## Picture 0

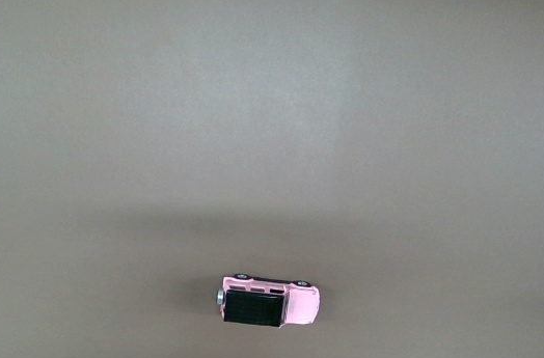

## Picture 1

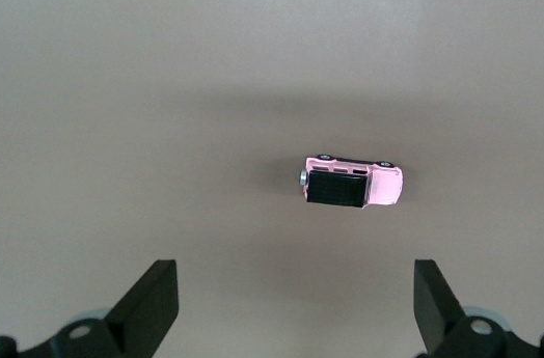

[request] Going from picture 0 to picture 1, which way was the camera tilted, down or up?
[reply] down
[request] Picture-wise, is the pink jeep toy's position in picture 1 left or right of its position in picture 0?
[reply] right
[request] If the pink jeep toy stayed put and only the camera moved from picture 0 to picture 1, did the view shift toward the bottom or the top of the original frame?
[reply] the bottom
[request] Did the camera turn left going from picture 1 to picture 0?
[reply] no
